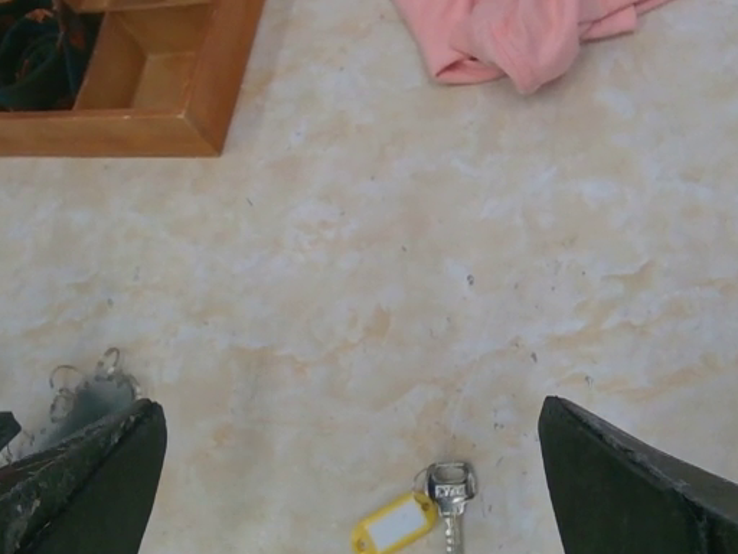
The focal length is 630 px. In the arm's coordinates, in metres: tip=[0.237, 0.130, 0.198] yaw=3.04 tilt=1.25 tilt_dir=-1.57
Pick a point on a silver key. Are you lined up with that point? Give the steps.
Silver key: pixel (451, 475)
Spot straight below the gripper: (466, 493)
Error right in the image ≈ -0.007 m
Error up in the image ≈ 0.009 m
Image right, in the arm's axes = (cos(yaw), sin(yaw)) = (cos(3.04), sin(3.04)) = (-0.995, 0.101)
Image up, in the arm's axes = (-sin(yaw), cos(yaw)) = (-0.101, -0.995)
Move = error right × image right + error up × image up = -0.007 × (-0.995, 0.101) + 0.009 × (-0.101, -0.995) = (0.006, -0.010) m
Goal = tip + move = (0.237, 0.130) + (0.006, -0.010) = (0.243, 0.120) m
Length of the move = √(0.006² + (-0.010)²) = 0.012 m
Lined up (within 0.02 m)? 0.012 < 0.02, so yes
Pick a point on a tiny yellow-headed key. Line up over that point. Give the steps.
Tiny yellow-headed key: pixel (401, 522)
Spot straight below the gripper: (466, 493)
Error right in the image ≈ -0.034 m
Error up in the image ≈ -0.014 m
Image right, in the arm's axes = (cos(yaw), sin(yaw)) = (cos(3.04), sin(3.04)) = (-0.995, 0.101)
Image up, in the arm's axes = (-sin(yaw), cos(yaw)) = (-0.101, -0.995)
Move = error right × image right + error up × image up = -0.034 × (-0.995, 0.101) + (-0.014) × (-0.101, -0.995) = (0.035, 0.010) m
Goal = tip + move = (0.237, 0.130) + (0.035, 0.010) = (0.272, 0.140) m
Length of the move = √(0.035² + 0.010²) = 0.036 m
Already lined up (within 0.02 m)? 0.036 ≥ 0.02, so no
